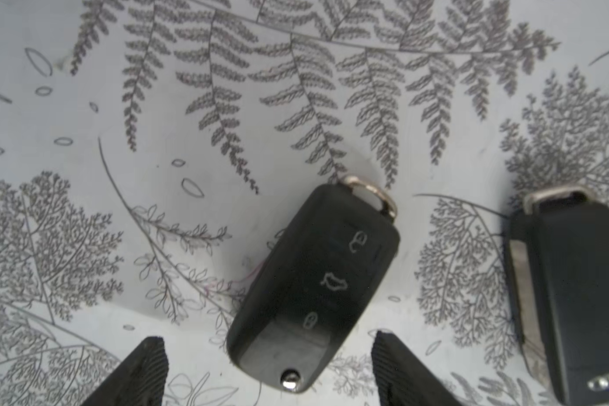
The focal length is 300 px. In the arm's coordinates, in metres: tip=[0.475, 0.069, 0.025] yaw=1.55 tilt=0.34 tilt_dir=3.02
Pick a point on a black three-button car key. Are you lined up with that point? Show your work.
Black three-button car key: pixel (313, 284)
Going straight down, the gripper lands at: (264, 346)
Gap right in the picture ≈ 0.015 m
Gap up in the picture ≈ 0.023 m
Picture right, in the arm's axes = (cos(yaw), sin(yaw)) = (cos(1.55), sin(1.55)) = (0.021, 1.000)
Picture up, in the arm's axes = (-sin(yaw), cos(yaw)) = (-1.000, 0.021)
Move = gap right * picture right + gap up * picture up = 0.015 * (0.021, 1.000) + 0.023 * (-1.000, 0.021) = (-0.023, 0.015) m
Target = tip + move = (0.475, 0.069) + (-0.023, 0.015) = (0.452, 0.084) m
Length of the move = sqrt((-0.023)^2 + 0.015^2) = 0.027 m
Lined up (within 0.02 m)? 0.027 >= 0.02, so no
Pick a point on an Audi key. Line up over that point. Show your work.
Audi key: pixel (584, 297)
Going straight down, the gripper lands at: (264, 346)
Gap right in the picture ≈ 0.099 m
Gap up in the picture ≈ 0.017 m
Picture right, in the arm's axes = (cos(yaw), sin(yaw)) = (cos(1.55), sin(1.55)) = (0.021, 1.000)
Picture up, in the arm's axes = (-sin(yaw), cos(yaw)) = (-1.000, 0.021)
Move = gap right * picture right + gap up * picture up = 0.099 * (0.021, 1.000) + 0.017 * (-1.000, 0.021) = (-0.015, 0.099) m
Target = tip + move = (0.475, 0.069) + (-0.015, 0.099) = (0.460, 0.168) m
Length of the move = sqrt((-0.015)^2 + 0.099^2) = 0.100 m
Already lined up (within 0.02 m)? 0.100 >= 0.02, so no
